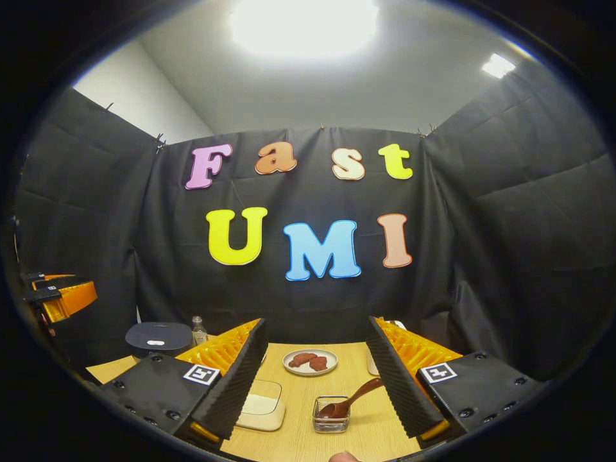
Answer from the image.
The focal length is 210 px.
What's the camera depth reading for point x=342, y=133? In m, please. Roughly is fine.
1.3

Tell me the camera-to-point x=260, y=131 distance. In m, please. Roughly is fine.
1.3

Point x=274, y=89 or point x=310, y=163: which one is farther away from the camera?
point x=274, y=89

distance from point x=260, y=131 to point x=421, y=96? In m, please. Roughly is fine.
2.3

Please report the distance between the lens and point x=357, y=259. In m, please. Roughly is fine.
1.0

